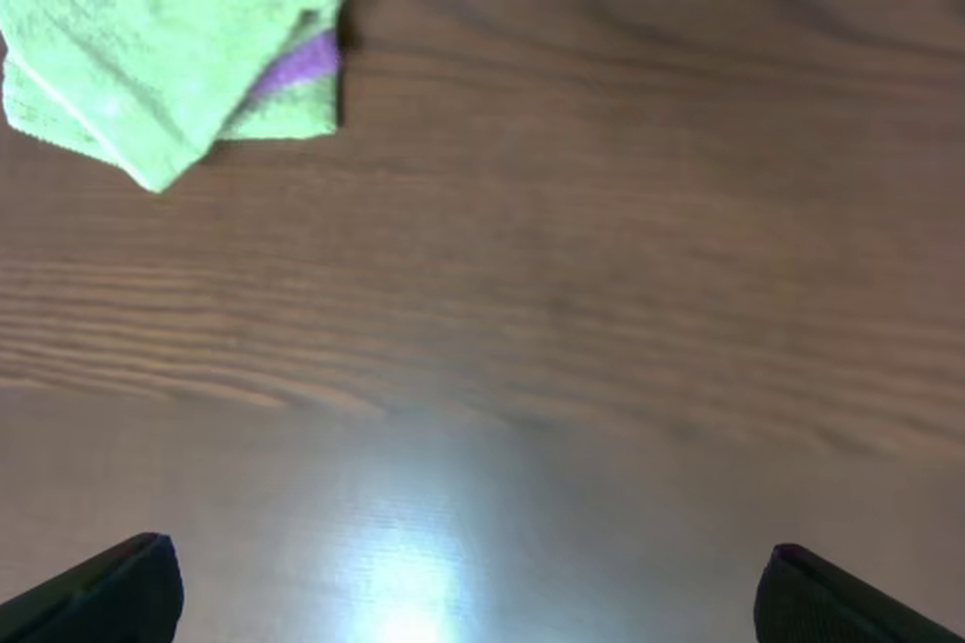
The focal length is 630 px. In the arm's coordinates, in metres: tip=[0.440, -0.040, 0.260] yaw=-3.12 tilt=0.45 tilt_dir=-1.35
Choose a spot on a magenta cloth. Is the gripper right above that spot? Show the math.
Magenta cloth: pixel (311, 61)
Going straight down, the gripper lands at: (507, 403)
Error right in the image ≈ -0.105 m
Error up in the image ≈ 0.183 m
Image right, in the arm's axes = (cos(yaw), sin(yaw)) = (cos(-3.12), sin(-3.12)) = (-1.000, -0.022)
Image up, in the arm's axes = (-sin(yaw), cos(yaw)) = (0.022, -1.000)
Move = error right * image right + error up * image up = -0.105 * (-1.000, -0.022) + 0.183 * (0.022, -1.000) = (0.109, -0.181) m
Target = tip + move = (0.440, -0.040) + (0.109, -0.181) = (0.549, -0.221) m
Length of the move = sqrt(0.109^2 + (-0.181)^2) = 0.211 m
Lined up (within 0.02 m)? 0.211 >= 0.02, so no
